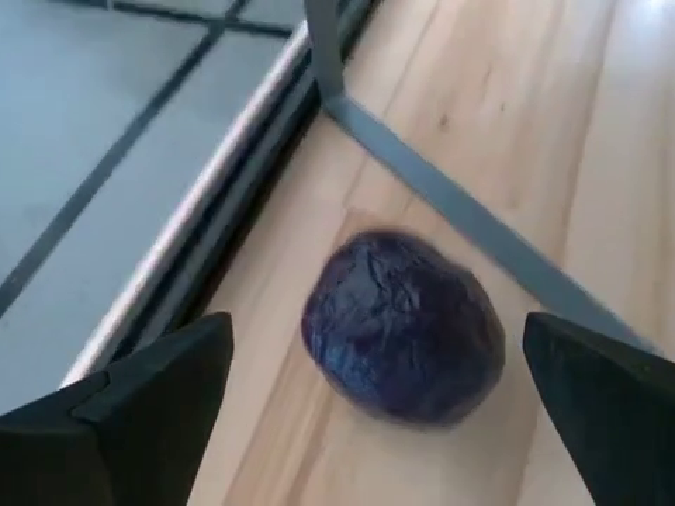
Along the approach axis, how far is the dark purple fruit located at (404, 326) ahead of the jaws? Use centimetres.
0.9 cm.
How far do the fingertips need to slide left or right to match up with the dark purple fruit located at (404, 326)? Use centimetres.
Right by 0.6 cm.
